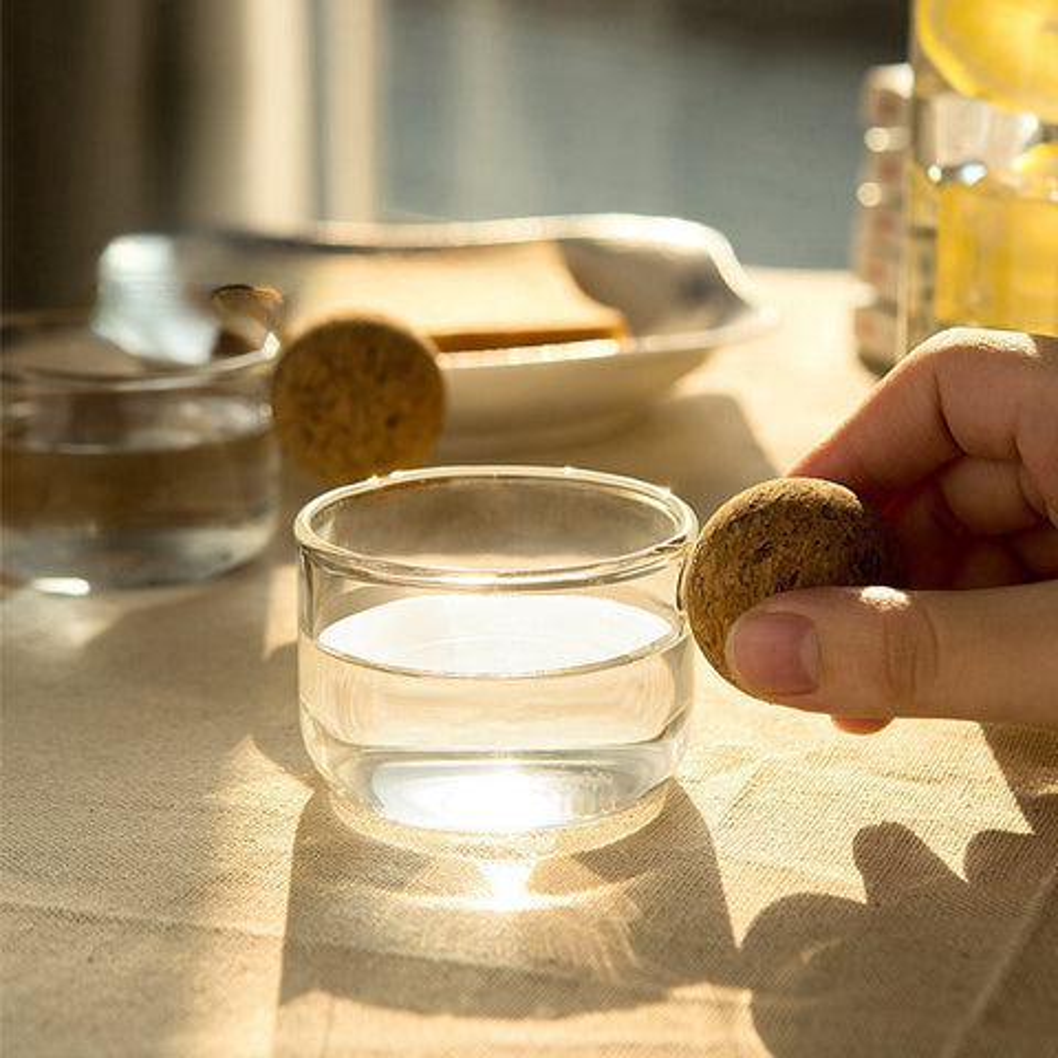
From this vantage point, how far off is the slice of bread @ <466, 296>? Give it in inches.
It's about 30.3 inches away.
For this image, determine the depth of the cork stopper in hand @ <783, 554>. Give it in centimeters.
Depth: 44.5 centimeters.
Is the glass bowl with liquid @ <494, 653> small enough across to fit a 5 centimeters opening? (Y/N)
N
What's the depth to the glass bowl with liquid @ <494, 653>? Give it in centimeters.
Somewhere near 46.9 centimeters.
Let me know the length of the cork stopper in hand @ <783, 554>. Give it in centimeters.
That's around 3.5 centimeters.
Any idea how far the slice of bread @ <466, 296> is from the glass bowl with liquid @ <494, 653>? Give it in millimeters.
Straight line: 313 millimeters.
